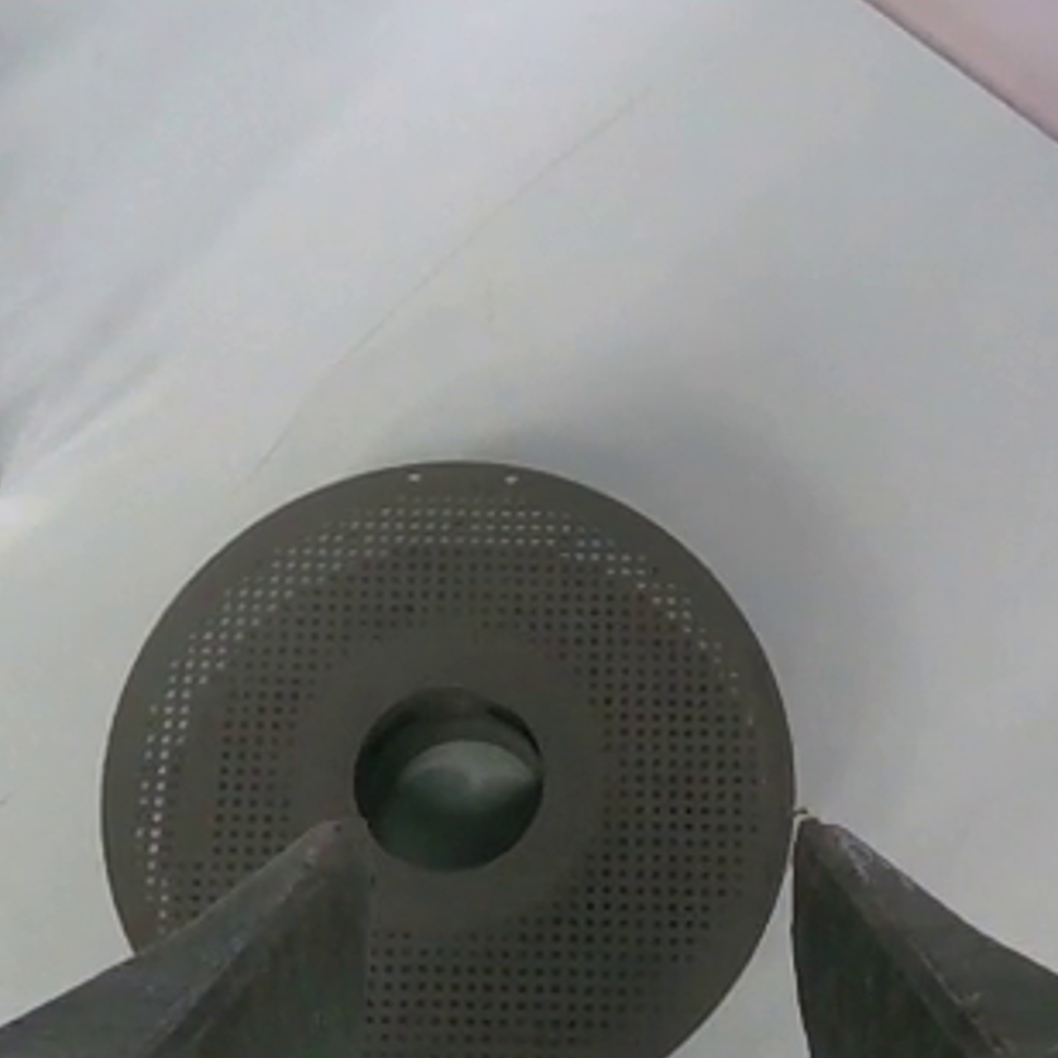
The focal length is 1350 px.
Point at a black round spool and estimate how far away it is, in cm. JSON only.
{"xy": [472, 657], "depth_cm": 40.0}
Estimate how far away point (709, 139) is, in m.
0.533
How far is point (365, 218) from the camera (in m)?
0.520
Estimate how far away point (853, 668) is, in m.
0.468
